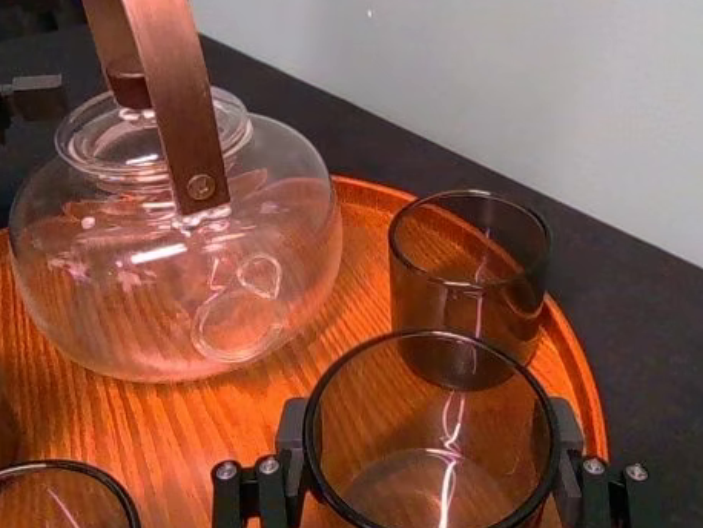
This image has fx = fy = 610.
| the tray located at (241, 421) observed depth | 0.26 m |
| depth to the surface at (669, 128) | 0.31 m |
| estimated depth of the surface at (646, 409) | 0.25 m |
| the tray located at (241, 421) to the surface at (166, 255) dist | 0.08 m |
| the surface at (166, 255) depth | 0.23 m |
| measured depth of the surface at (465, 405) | 0.19 m |
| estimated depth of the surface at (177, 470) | 0.24 m |
